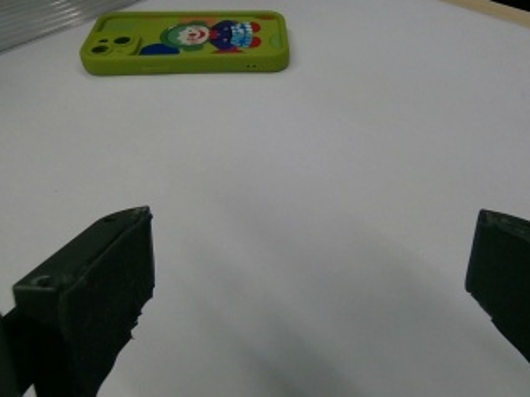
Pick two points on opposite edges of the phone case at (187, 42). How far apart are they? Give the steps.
Actual size ~ 14.8 cm
Edges: (84, 44), (286, 41)
Size in the image = sqrt((286 - 84)**2 + (44 - 41)**2) = 202 px
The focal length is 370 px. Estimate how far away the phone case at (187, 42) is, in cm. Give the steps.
Distance from the camera = focal length * actual size / size in the image = 370 * 14.8 / 202 = 27.1 cm
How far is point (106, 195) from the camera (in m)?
0.20
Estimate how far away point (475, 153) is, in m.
0.22
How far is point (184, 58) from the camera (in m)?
0.26
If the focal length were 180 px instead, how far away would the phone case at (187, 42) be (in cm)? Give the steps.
Distance from the camera = focal length * actual size / size in the image = 180 * 14.8 / 202 = 13.2 cm
